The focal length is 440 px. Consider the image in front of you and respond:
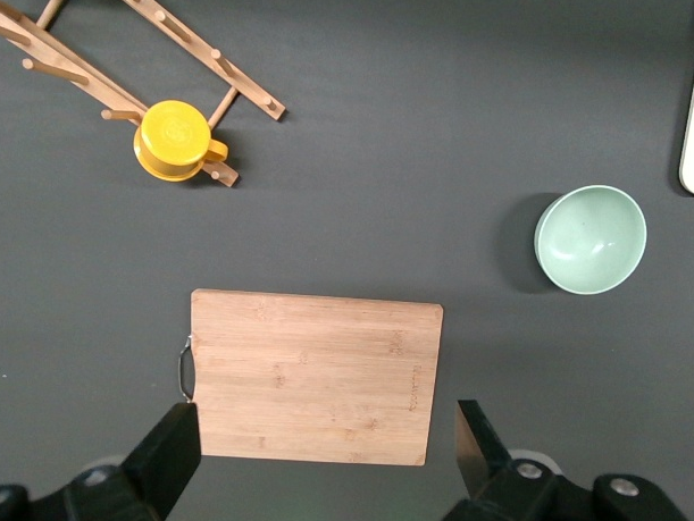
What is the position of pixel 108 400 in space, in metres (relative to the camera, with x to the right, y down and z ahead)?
(-0.331, 0.194, 0.613)

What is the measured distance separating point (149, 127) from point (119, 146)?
0.145 meters

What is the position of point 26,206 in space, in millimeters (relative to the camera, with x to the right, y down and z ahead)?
(-407, -69, 564)

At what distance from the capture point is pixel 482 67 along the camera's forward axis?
539 mm

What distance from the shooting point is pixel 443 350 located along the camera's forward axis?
1.980 feet

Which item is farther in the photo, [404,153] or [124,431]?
[124,431]

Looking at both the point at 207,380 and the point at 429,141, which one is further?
the point at 207,380

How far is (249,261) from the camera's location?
58.0 centimetres

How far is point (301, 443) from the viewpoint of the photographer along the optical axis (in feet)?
2.017

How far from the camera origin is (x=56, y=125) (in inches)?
21.54

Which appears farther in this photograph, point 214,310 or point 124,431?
point 124,431

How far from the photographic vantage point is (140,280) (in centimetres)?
58.3

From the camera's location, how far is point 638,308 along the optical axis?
0.595 m

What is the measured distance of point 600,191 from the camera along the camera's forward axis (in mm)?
529

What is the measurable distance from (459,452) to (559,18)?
57.1 centimetres

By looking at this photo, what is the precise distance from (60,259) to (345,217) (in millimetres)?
375

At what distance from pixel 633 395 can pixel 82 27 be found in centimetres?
87.0

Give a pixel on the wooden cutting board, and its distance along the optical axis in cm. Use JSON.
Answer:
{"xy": [315, 376], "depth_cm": 59.7}
